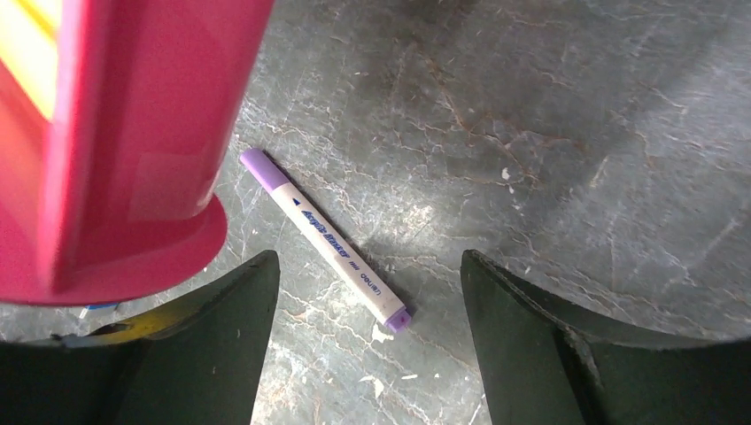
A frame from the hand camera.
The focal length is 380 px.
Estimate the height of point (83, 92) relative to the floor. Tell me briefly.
Its height is 0.139 m.
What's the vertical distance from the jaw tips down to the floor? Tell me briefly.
The drop is 0.030 m.
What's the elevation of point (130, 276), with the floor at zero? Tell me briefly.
Its height is 0.128 m.
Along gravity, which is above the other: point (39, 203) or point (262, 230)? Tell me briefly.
Point (39, 203) is higher.
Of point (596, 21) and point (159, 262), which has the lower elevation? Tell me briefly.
Point (596, 21) is lower.
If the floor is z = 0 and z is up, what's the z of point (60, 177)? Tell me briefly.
It's 0.139 m up.
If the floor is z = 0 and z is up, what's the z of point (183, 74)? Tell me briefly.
Its height is 0.130 m.
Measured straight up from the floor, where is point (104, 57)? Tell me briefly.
It's 0.139 m up.
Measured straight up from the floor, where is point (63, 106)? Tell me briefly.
It's 0.140 m up.
